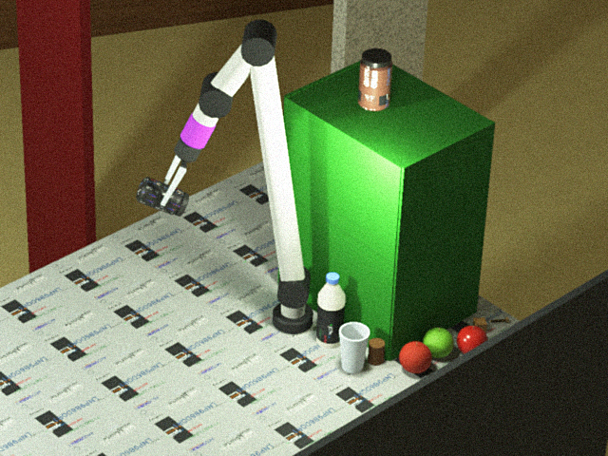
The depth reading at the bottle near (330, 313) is 534 cm.
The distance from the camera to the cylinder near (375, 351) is 533 cm.
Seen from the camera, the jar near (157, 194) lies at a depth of 525 cm.
